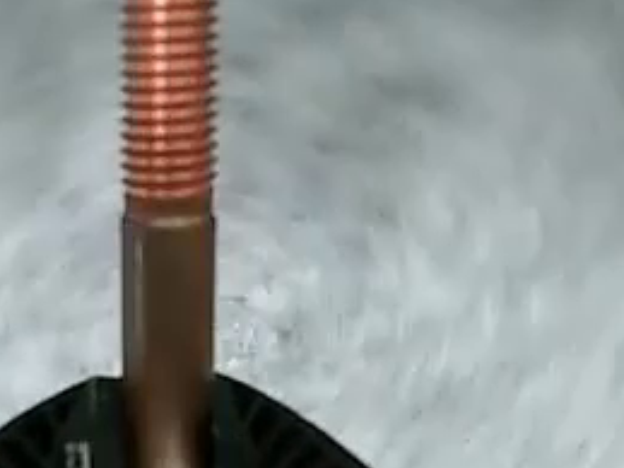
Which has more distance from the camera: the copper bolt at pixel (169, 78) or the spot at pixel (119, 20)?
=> The spot at pixel (119, 20)
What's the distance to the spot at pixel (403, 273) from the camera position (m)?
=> Around 0.181 m
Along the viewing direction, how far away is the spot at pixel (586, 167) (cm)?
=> Around 18.2 cm
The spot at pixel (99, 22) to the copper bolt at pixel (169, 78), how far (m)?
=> Around 0.042 m
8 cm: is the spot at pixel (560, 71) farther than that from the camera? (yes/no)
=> Yes
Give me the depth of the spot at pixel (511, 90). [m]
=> Around 0.171 m
